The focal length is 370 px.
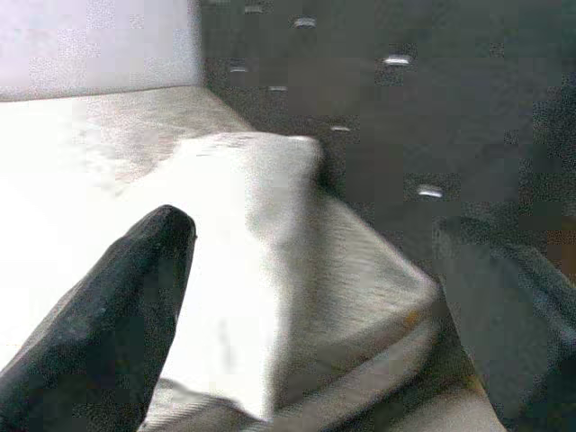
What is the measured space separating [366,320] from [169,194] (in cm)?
36.0

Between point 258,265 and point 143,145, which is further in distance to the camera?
point 143,145

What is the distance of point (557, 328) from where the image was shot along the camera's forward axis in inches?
2.37

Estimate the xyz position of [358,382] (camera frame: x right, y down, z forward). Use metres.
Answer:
(0.111, 0.269, 0.575)

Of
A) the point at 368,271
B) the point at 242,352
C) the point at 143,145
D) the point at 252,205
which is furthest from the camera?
the point at 143,145

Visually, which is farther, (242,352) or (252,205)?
(252,205)

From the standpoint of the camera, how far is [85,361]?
2.15 inches

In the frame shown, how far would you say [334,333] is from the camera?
1.761ft

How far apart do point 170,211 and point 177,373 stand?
0.36 m

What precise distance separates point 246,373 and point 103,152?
2.750 feet

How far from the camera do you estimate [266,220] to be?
0.53 metres

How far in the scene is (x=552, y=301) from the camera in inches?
2.49

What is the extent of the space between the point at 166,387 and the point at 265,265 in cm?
20.0

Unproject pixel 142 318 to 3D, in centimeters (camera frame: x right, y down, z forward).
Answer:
(-2.7, 2.0, 6.8)

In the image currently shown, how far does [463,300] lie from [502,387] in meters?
0.02

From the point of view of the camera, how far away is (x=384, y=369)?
1.955ft

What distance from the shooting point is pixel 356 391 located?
23.04 inches

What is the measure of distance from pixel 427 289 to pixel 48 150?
1.00 meters

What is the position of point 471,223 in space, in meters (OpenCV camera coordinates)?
(0.047, 0.003, 0.094)

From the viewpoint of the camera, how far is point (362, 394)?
1.968 feet

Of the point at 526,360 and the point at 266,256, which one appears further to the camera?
the point at 266,256

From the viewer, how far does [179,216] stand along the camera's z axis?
0.09 meters

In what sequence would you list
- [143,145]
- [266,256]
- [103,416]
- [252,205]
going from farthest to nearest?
[143,145], [252,205], [266,256], [103,416]
